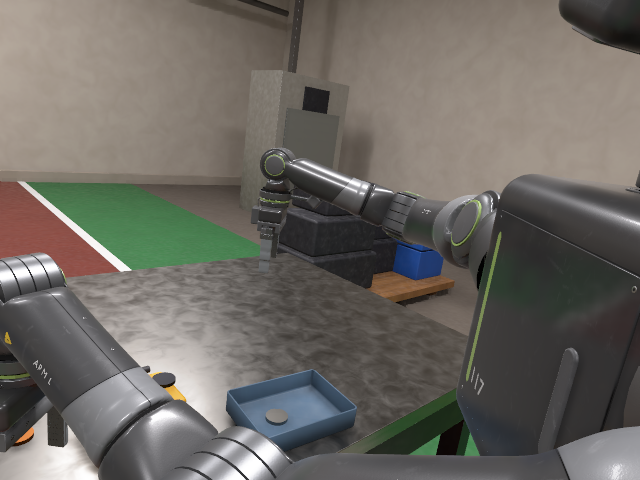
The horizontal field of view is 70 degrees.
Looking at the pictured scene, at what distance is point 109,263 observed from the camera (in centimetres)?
422.7

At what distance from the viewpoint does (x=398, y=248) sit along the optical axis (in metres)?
4.605

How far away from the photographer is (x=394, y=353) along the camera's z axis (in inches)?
55.19

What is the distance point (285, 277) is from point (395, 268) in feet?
9.369

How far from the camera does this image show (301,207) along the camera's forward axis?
3.901 metres

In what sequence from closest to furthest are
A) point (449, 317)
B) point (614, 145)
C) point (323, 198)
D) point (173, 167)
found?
point (323, 198) < point (449, 317) < point (614, 145) < point (173, 167)

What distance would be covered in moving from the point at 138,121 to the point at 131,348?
8.208 metres

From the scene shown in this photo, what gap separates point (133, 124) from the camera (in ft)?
27.700

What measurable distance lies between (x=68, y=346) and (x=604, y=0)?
46.5cm

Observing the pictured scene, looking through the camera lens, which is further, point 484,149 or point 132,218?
point 484,149

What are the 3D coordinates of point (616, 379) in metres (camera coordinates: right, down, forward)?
(0.156, 0.073, 0.239)

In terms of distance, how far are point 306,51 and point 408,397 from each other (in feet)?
31.437

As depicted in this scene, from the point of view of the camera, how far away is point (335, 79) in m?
9.093

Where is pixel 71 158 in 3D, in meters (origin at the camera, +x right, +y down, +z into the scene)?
(-4.326, -1.419, 7.901)

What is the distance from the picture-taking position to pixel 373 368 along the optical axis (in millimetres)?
1295

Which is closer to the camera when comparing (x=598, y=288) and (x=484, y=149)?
(x=598, y=288)

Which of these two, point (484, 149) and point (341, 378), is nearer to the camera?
point (341, 378)

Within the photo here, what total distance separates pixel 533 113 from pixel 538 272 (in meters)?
6.868

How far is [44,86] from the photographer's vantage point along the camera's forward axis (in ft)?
24.141

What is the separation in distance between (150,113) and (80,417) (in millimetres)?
9144

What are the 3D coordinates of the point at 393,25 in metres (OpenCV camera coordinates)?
(1.291, -3.768, 7.973)

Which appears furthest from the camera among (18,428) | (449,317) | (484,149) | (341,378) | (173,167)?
(173,167)

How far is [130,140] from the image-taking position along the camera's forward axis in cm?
848.4
